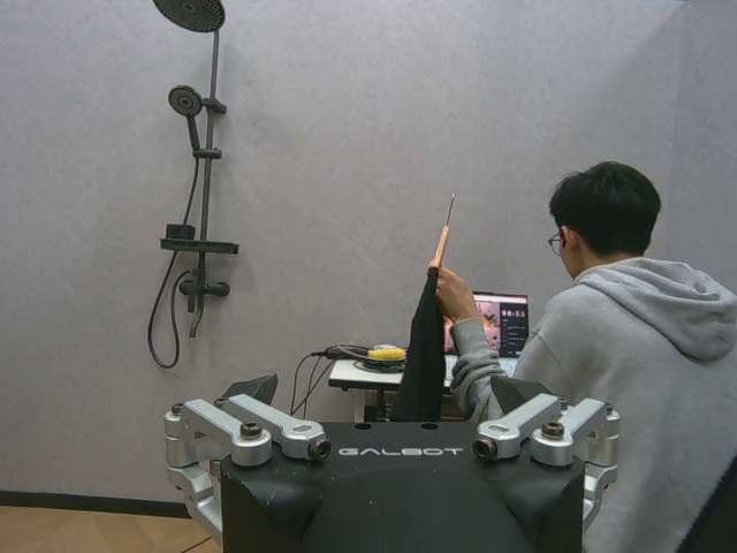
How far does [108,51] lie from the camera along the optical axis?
174.7 centimetres

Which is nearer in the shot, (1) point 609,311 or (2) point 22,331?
(1) point 609,311

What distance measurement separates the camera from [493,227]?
169.7 centimetres

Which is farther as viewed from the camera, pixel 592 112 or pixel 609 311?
pixel 592 112

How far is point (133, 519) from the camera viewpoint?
1728 millimetres

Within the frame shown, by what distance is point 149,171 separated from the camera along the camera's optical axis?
1743 millimetres

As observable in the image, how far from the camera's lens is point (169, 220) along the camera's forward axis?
1741mm

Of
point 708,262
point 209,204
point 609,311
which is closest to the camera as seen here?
point 609,311

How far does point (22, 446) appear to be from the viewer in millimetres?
1771

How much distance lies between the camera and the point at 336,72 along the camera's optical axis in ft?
5.600

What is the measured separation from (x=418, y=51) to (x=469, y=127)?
349 millimetres

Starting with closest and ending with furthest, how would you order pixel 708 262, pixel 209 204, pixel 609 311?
pixel 609 311 → pixel 708 262 → pixel 209 204

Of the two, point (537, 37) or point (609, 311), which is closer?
point (609, 311)

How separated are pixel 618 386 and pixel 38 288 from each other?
2004 millimetres

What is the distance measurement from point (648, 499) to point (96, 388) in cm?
185.0

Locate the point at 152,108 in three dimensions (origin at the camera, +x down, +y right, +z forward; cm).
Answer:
(-66.8, -82.2, 174.0)

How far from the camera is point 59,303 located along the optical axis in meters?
1.761

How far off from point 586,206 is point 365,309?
1017mm

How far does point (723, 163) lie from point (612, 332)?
1169mm

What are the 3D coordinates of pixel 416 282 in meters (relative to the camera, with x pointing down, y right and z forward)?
(0.013, 0.203, 1.707)

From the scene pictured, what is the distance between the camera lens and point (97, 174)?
1.751 metres

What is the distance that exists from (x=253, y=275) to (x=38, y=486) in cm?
121.4

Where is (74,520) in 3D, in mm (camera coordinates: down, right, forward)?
(922, -1104, 1697)
